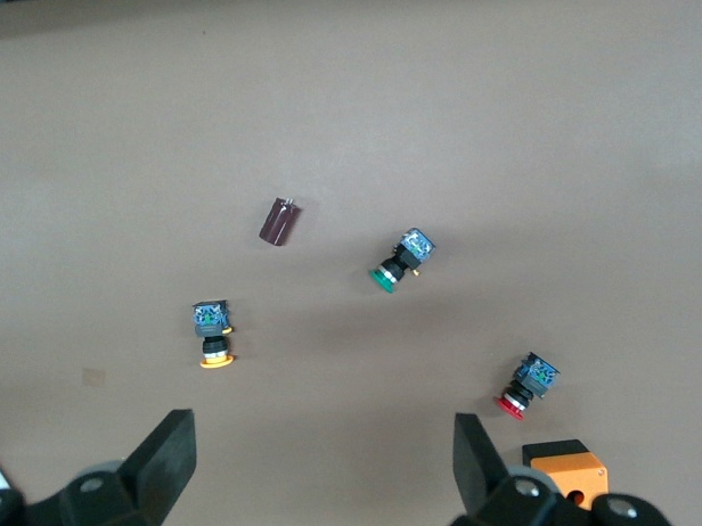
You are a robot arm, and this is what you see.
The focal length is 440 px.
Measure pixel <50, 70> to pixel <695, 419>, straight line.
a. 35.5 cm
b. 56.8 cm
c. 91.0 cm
c.
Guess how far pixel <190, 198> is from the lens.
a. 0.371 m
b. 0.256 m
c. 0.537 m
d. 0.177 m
c.
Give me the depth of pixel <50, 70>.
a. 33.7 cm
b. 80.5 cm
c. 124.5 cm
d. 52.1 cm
d.
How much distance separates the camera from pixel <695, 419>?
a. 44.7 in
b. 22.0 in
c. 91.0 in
b.
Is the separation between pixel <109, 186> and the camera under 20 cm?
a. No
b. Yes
a.
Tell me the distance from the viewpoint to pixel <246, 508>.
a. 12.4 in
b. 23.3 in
b.
